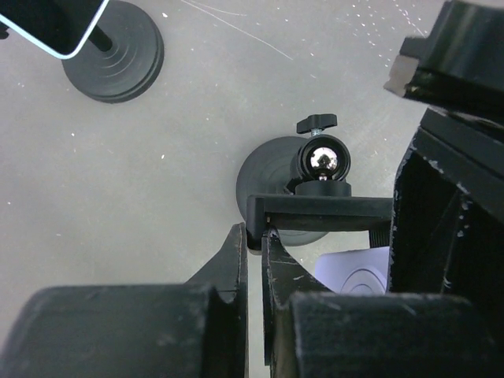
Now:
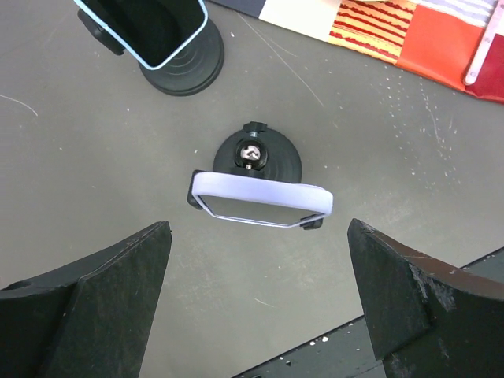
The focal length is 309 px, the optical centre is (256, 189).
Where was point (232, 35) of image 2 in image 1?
[165, 15]
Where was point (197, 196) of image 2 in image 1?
moved
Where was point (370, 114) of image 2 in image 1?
[347, 51]
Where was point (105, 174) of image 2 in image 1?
[67, 215]
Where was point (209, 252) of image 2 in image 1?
hidden
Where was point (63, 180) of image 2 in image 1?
[21, 238]
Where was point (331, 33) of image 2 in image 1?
out of view
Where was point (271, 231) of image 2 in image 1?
hidden
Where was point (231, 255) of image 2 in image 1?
hidden
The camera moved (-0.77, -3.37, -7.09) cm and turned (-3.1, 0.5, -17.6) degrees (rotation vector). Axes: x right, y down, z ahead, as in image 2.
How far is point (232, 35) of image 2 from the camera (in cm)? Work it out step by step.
Same point in image 1: (165, 15)
Lens distortion: small
Without the rotation = (165, 15) rotated by (3.1, -0.5, 17.6) degrees = (221, -29)
Shift in y = -29 - 35 = -64 px
Pixels from centre = -29 - 189 = -218 px
Depth = (focal length * move down - pixels from centre * move ahead) / shift = (309 * (-3.37) - (-218) * (-7.09)) / (-64) = (-1041.33 - 1545.62) / (-64) = -2586.95 / (-64) = 40.4 cm
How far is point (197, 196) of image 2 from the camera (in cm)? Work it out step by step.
Same point in image 1: it moved, so can't triangulate
Depth by eye ~ 15.9 cm
